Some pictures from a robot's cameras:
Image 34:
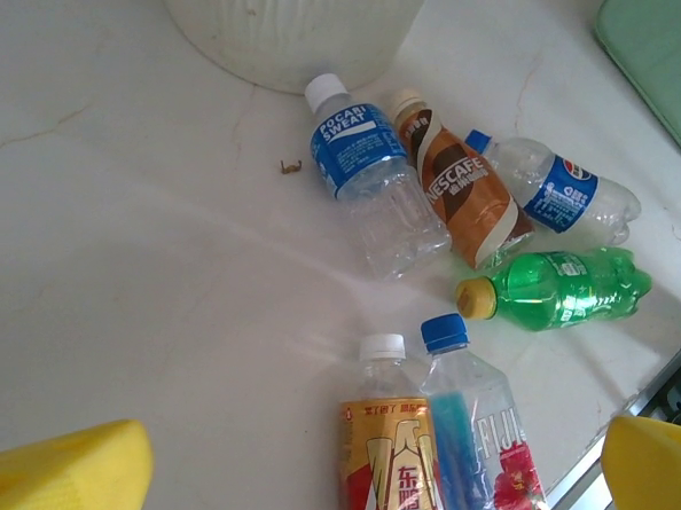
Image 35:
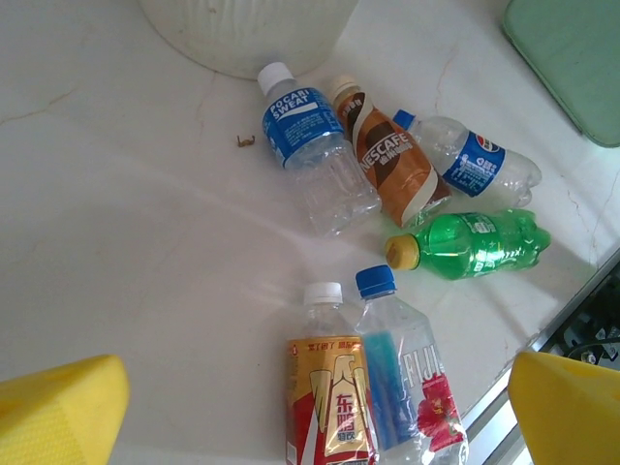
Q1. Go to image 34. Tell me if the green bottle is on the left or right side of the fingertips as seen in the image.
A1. Right.

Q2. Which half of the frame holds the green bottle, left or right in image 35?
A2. Right.

